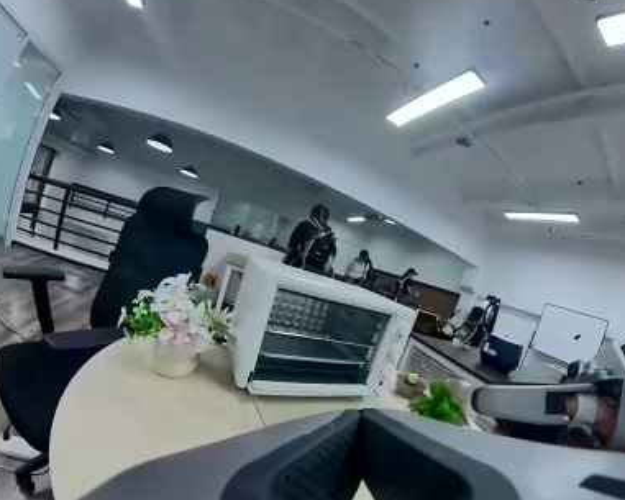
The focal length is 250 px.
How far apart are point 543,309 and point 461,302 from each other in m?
1.84

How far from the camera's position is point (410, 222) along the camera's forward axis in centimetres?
423.0

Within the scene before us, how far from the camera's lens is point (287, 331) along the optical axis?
0.74 metres

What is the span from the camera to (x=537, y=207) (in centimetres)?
326.0

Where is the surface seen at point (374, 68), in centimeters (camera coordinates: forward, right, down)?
(289.6, 71.6, -242.8)

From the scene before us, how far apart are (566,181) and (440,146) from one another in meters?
1.97

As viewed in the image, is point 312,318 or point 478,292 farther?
point 478,292

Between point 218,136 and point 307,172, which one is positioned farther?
point 307,172

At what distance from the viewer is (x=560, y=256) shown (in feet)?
10.37

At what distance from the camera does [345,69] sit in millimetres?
3130

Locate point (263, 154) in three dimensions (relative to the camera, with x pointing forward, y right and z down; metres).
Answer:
(3.402, -0.687, -1.307)

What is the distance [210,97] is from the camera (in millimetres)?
3087

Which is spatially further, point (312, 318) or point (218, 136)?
point (218, 136)

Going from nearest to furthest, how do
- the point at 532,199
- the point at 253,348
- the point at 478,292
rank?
the point at 253,348 < the point at 532,199 < the point at 478,292

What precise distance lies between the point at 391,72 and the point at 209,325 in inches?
142.85

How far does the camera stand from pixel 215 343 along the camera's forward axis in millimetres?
668

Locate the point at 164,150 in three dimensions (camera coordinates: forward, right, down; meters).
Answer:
(4.109, -2.601, -1.793)

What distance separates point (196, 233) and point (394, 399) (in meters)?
0.87

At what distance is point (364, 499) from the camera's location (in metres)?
0.25

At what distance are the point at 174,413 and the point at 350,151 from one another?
3913 millimetres

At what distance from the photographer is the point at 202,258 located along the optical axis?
856 millimetres

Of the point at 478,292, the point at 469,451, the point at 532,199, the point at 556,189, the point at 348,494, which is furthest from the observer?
the point at 478,292

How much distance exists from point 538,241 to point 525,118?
110.26 inches
